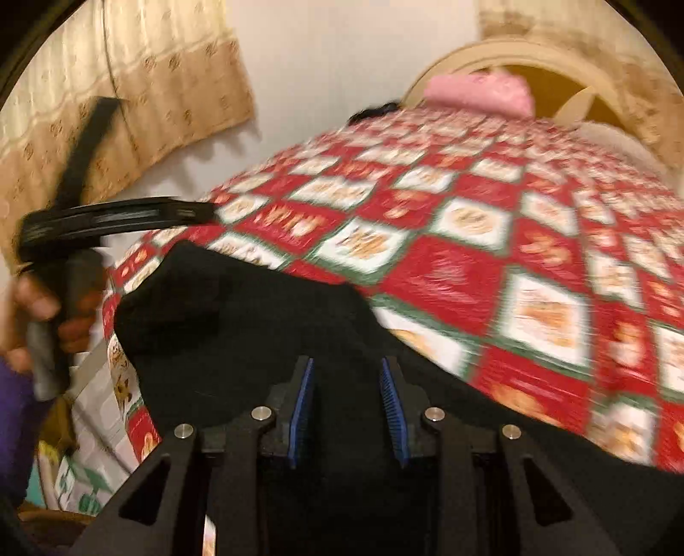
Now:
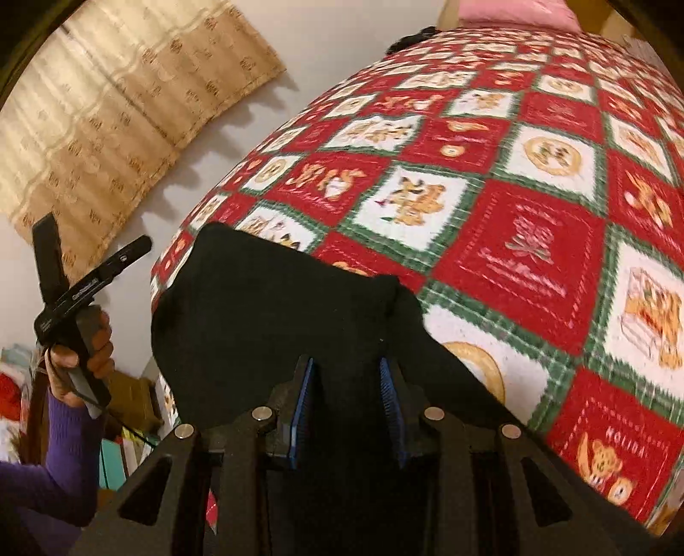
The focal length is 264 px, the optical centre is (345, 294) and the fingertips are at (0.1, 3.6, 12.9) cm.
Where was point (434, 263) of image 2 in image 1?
[377, 282]
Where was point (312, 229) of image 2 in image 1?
[280, 257]
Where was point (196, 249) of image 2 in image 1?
[170, 258]
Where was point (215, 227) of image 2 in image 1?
[186, 244]
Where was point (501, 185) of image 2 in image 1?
[429, 238]
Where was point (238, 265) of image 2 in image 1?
[218, 274]
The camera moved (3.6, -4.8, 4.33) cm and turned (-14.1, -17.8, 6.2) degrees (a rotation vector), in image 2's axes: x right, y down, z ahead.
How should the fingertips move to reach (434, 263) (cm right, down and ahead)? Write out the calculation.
Same point in image 1: (377, 282)
Lens distortion: small
Without the rotation = (377, 282) rotated by (14.1, 17.8, -6.2) degrees = (465, 201)
Shift in y = 201 - 263 = -62 px
Pixels from centre = 201 - 294 = -93 px
Depth = (focal length * move down - pixels from centre * move ahead) / shift = (264 * (-4.8) - (-93) * 4.33) / (-62) = (-1267.2 - (-402.69)) / (-62) = -864.51 / (-62) = 13.9 cm
Right of the camera ~ 4.9 cm
Down from the camera ~ -1.7 cm
Offset = (right, down, depth) - fingertips = (4.9, -1.7, 13.9) - (0.1, 3.6, 12.9) = (4.8, -5.3, 1.0) cm
If I closed now, would that point be between the fingertips? no
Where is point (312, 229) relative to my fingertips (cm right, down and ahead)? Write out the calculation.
Same point in image 1: (280, 257)
Lens distortion: small
Without the rotation = (280, 257) rotated by (14.1, 17.8, -6.2) degrees = (355, 192)
Shift in x = 355 - 312 = 43 px
Pixels from centre = 355 - 345 = 10 px
Depth = (focal length * move right - pixels from centre * move ahead) / shift = (264 * 3.6 - 10 * 4.33) / 43 = (950.4 - 43.3) / 43 = 907.1 / 43 = 21.1 cm
Right of the camera = (x - centre x) * depth / focal length = (312 - 345) * 21.1 / 264 = -2.6 cm
Down from the camera = (y - centre y) * depth / focal length = (229 - 294) * 21.1 / 264 = -5.2 cm
Offset = (right, down, depth) - fingertips = (-2.6, -5.2, 21.1) - (0.1, 3.6, 12.9) = (-2.7, -8.8, 8.2) cm
If I closed now, would that point be between the fingertips? no
